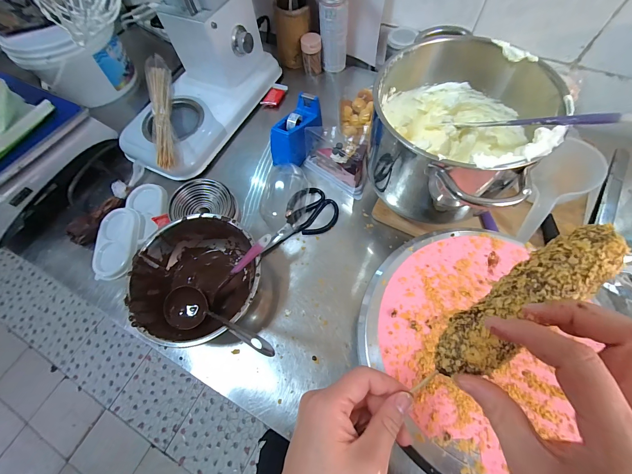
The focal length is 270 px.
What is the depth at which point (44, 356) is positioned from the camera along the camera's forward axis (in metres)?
1.171

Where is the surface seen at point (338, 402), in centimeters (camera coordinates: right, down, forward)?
(1.5, 11.3, 18.7)

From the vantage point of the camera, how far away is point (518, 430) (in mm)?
155

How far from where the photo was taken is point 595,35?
484mm

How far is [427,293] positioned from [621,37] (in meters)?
0.579

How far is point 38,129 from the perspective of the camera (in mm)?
520

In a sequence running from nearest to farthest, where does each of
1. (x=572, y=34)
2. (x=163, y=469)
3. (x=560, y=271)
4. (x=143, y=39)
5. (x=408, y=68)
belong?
1. (x=560, y=271)
2. (x=408, y=68)
3. (x=572, y=34)
4. (x=143, y=39)
5. (x=163, y=469)

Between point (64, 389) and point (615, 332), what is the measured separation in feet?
5.411

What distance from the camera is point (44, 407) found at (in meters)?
1.082

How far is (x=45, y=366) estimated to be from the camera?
1.152 m

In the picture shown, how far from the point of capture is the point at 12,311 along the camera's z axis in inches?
48.98

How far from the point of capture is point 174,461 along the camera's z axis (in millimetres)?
1011

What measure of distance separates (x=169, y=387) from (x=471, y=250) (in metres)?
1.260

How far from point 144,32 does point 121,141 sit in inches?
21.63

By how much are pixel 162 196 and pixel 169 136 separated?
0.127 m

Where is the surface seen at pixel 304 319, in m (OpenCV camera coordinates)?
(-0.020, 0.141, 0.469)

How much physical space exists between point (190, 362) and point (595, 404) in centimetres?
48.4

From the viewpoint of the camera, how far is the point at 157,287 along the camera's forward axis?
47.3cm

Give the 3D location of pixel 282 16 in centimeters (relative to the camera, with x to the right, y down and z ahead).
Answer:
(-7.9, -51.8, 64.6)

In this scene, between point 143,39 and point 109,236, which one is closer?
point 109,236

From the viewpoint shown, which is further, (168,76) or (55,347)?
(55,347)

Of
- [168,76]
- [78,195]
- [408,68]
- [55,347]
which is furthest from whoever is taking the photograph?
[55,347]

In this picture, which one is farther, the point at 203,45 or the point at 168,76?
the point at 168,76
